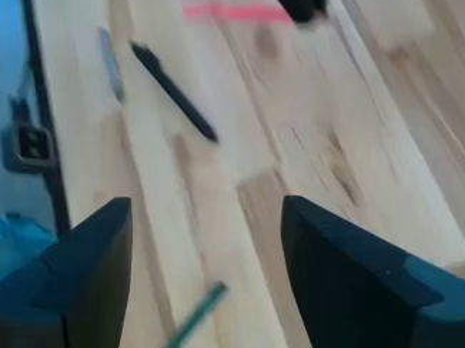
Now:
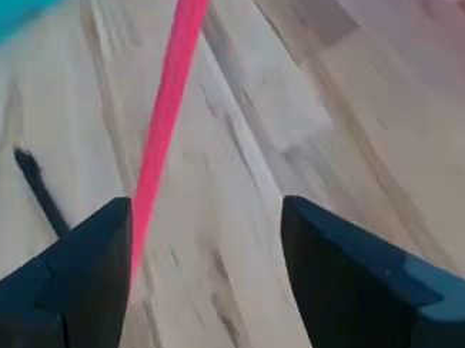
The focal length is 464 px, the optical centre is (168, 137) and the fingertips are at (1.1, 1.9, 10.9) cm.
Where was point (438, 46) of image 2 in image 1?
out of view
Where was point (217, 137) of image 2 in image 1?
[327, 40]
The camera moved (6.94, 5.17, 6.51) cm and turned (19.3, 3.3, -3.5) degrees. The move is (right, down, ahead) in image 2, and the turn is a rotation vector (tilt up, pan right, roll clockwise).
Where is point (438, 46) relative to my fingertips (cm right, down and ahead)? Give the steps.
Match in image 1: out of view, so can't triangulate
Estimated depth ≈ 24.8 cm
Right of the camera ≈ 14.6 cm
Down from the camera ≈ -4.9 cm
From the fingertips = (right, down, depth) - fingertips = (14.6, -4.9, 24.8) - (1.1, 1.9, 10.9) = (13.5, -6.8, 13.9) cm
Would the fingertips close on that exact spot? no
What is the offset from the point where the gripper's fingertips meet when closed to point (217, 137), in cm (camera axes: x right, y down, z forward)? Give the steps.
Match in image 1: (327, 40)
Lens distortion: small
Without the rotation = (327, 40) rotated by (-19.3, -3.3, 3.5) degrees = (297, 207)
Disparity in x = 297 - 217 = 80 px
Pixels from centre = 297 - 168 = 129 px
Depth = (focal length · move right - pixels from centre · move ahead) / disparity = (464 · 6.94 - 129 · 6.51) / 80 = (3220.16 - 839.79) / 80 = 2380.37 / 80 = 29.8 cm
Right of the camera = (x - centre x) · depth / focal length = (217 - 168) · 29.8 / 464 = 3.1 cm
Down from the camera = (y - centre y) · depth / focal length = (137 - 137) · 29.8 / 464 = 0.0 cm
From the fingertips = (right, down, depth) - fingertips = (3.1, 0.0, 29.8) - (1.1, 1.9, 10.9) = (2.0, -1.9, 18.9) cm
Would the fingertips close on that exact spot? no
